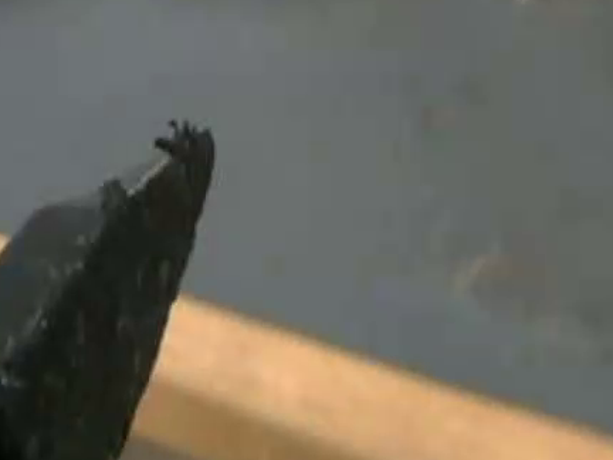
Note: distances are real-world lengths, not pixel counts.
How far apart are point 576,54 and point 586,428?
21.6 centimetres

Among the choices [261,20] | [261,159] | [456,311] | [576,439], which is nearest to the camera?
[576,439]

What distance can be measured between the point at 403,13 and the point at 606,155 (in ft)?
0.513

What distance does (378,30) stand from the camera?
386 millimetres

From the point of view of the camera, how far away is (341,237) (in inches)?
10.25

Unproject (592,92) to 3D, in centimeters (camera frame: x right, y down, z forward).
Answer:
(14.2, -5.1, 32.3)

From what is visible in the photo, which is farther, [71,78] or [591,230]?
[71,78]

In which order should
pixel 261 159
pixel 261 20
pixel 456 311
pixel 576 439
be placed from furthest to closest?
pixel 261 20
pixel 261 159
pixel 456 311
pixel 576 439

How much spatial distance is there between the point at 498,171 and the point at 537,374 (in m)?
0.098

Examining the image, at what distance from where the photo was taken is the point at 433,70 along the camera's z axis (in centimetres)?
35.0

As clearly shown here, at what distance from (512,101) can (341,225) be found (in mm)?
114

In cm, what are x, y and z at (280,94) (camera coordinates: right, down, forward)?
(-1.2, -4.9, 34.1)

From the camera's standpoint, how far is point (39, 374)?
84 mm

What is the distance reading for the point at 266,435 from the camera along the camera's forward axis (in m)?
0.206

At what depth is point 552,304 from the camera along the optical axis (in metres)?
0.224

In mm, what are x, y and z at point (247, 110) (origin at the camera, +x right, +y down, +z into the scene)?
(-26, -42, 331)

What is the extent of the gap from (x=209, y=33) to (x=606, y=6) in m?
0.240

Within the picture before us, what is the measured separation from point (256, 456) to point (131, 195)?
11.8 centimetres

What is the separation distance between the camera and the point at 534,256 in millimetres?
243

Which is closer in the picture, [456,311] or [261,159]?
[456,311]

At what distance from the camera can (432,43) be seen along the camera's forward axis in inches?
14.64

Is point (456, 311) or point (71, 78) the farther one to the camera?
point (71, 78)

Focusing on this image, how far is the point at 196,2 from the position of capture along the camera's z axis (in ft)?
1.384
